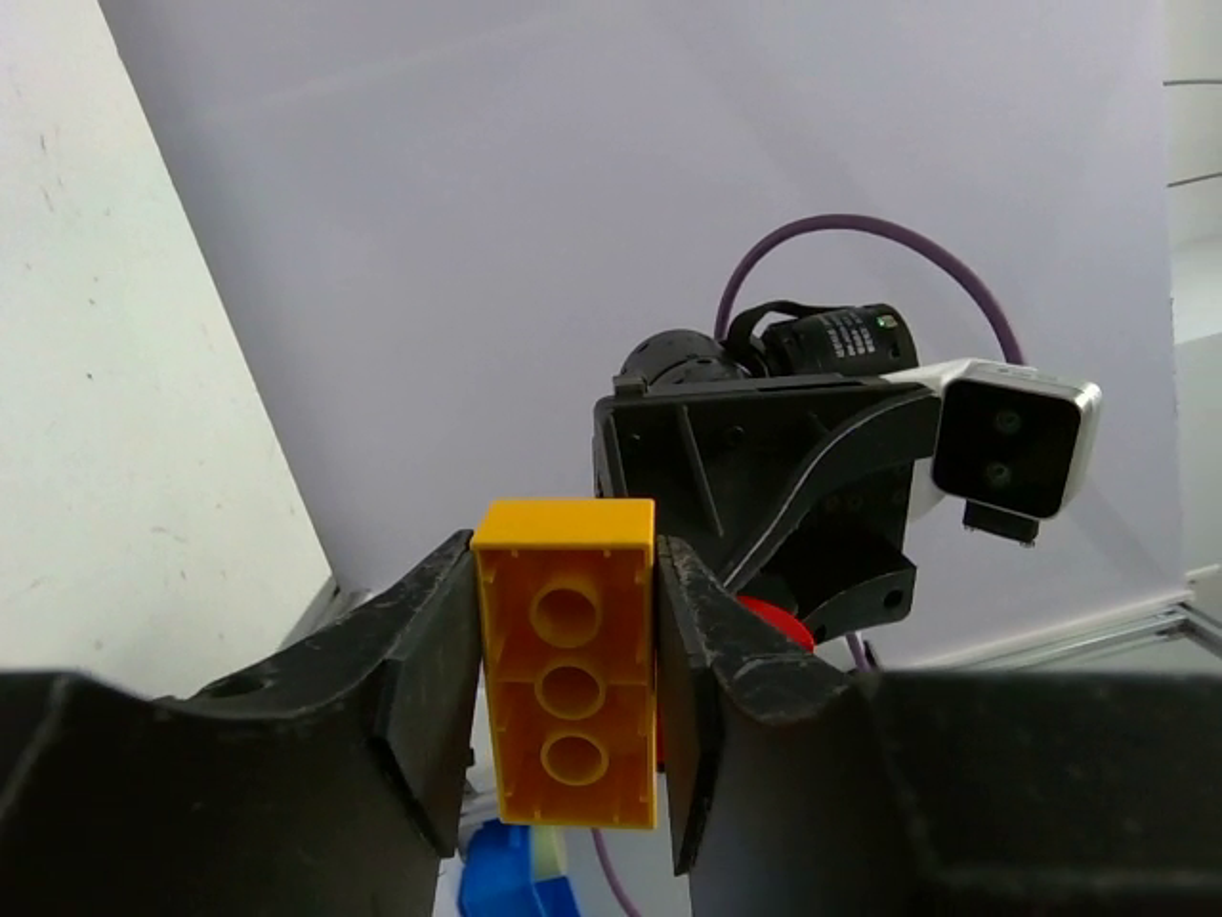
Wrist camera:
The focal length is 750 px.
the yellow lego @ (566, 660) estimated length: 6 cm.
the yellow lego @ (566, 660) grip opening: 3 cm.
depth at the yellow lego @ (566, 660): 13 cm.
